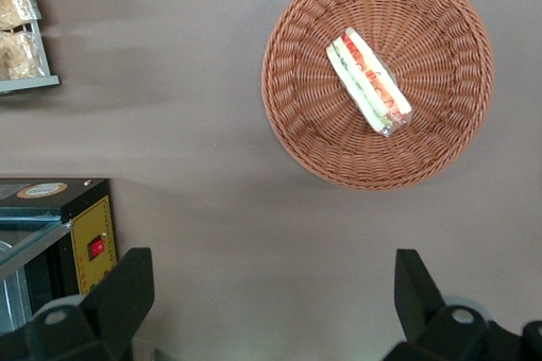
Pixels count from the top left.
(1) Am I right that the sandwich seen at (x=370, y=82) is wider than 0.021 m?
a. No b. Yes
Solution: b
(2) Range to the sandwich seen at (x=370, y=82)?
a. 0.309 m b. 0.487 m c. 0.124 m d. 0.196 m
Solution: b
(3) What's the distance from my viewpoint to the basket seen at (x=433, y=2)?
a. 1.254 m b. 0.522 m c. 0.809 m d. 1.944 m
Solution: b
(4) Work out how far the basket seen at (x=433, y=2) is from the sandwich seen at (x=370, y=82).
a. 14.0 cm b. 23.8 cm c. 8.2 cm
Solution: a
